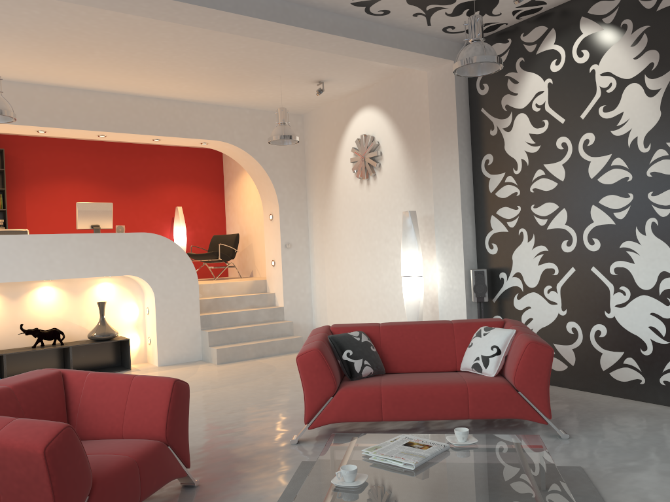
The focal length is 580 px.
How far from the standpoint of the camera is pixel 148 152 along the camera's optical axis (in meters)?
10.5

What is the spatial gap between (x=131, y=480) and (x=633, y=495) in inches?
100

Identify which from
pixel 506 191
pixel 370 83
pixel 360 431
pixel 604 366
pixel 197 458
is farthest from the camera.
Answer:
pixel 370 83

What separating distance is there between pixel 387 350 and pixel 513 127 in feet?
8.65

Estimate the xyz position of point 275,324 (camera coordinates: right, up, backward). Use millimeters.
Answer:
(-838, -1042, -8212)

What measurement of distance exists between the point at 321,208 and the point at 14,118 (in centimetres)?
428

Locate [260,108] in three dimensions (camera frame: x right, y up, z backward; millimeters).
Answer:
(-1081, 2062, -8370)

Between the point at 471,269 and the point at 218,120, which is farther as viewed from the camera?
the point at 218,120

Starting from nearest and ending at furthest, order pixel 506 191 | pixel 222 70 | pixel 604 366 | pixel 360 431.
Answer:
pixel 360 431
pixel 604 366
pixel 506 191
pixel 222 70

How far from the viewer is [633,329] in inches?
190

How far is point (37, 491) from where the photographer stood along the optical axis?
2340 mm

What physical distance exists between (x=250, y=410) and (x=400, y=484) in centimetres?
273

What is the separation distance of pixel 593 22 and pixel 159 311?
586 cm

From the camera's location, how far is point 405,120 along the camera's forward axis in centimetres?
700

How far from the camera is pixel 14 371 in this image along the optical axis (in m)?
6.94

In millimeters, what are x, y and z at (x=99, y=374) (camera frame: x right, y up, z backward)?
(-1367, -721, -3372)

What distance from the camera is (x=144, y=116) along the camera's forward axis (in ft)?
24.6

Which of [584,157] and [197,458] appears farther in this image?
[584,157]

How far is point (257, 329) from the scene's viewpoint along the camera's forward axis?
804cm

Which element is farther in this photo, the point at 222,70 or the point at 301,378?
the point at 222,70

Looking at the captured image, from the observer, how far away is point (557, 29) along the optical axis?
17.4ft

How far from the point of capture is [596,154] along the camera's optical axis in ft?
16.5

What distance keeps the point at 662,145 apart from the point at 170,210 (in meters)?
8.33
